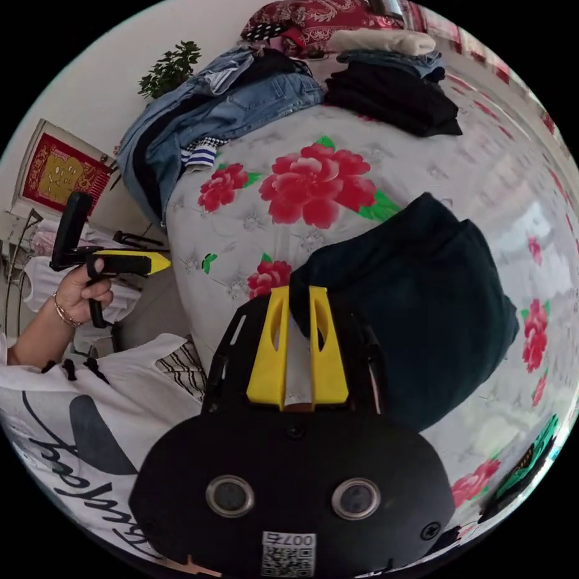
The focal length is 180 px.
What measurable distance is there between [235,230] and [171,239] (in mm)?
191

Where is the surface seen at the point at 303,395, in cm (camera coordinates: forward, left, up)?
(21.9, -1.9, -14.7)

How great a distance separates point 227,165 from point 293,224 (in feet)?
0.858

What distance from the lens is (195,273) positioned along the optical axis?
302 millimetres

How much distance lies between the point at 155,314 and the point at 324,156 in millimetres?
1698

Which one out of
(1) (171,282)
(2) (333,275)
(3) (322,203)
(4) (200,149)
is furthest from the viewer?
(1) (171,282)

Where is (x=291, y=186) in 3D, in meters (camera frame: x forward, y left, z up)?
(0.282, -0.003, 0.182)

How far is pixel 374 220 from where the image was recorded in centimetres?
23.3

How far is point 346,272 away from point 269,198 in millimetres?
192

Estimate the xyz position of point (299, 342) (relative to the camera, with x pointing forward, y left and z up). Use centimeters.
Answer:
(23.3, -1.4, -7.2)

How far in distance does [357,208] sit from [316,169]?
112 mm

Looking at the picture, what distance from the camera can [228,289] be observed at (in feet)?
0.903

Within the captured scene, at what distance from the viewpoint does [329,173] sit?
0.877ft

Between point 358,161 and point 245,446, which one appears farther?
point 358,161

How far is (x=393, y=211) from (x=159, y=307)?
5.620ft

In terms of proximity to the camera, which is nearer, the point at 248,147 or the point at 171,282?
the point at 248,147

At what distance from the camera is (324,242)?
24.6 centimetres

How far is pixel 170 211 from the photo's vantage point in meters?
0.371

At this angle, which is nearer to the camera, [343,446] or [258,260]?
[343,446]

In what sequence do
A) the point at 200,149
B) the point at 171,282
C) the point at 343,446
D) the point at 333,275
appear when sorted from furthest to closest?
the point at 171,282 > the point at 200,149 > the point at 333,275 > the point at 343,446

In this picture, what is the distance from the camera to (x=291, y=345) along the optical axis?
0.234m

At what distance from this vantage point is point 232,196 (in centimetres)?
31.6

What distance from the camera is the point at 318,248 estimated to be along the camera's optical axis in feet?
0.811
